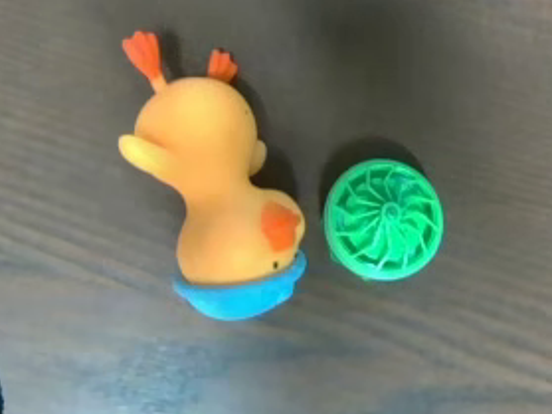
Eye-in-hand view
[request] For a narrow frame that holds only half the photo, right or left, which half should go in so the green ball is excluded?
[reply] left
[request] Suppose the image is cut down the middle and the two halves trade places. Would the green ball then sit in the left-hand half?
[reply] yes
